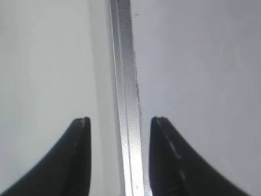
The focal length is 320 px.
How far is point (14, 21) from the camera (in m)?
0.30
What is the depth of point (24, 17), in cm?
30.2
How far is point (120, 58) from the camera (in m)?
0.31
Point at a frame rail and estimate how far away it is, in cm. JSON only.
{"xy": [125, 74], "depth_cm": 31.7}
